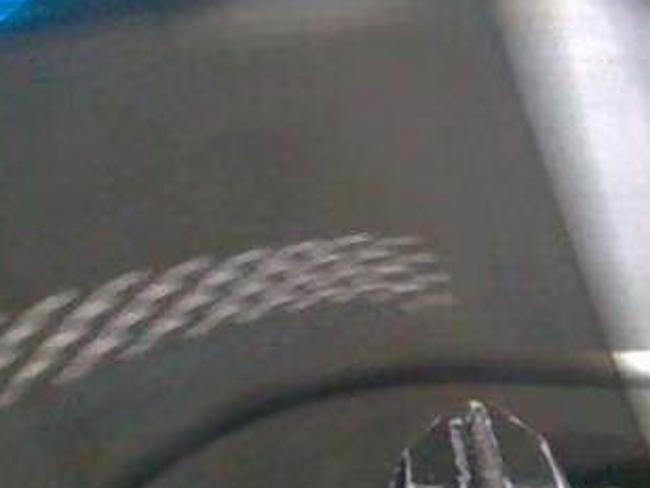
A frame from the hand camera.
Operator: From the camera, how far is the spot at pixel x=414, y=49?
A: 63 centimetres
B: 107 centimetres
C: 21 centimetres
D: 37 centimetres
Robot: D
Operator: Please tell me the depth of the spot at pixel x=277, y=117 as seen from the camera.
A: 34 centimetres
B: 19 centimetres
Robot: A
Operator: Please determine how far apart the spot at pixel x=414, y=49 and the spot at pixel x=127, y=400 are.
A: 10 centimetres
B: 18 centimetres
Robot: B
Operator: I'm wondering how far the spot at pixel x=539, y=303 is from the spot at pixel x=275, y=313.
A: 12 centimetres
B: 25 centimetres
Robot: A
Operator: Next, the distance between the spot at pixel x=467, y=351 and the spot at pixel x=414, y=334. No need to be exact.
Robot: 3 centimetres
Operator: Guess how far the spot at pixel x=127, y=400 is from the lens.
A: 15 centimetres
B: 33 centimetres
Robot: B
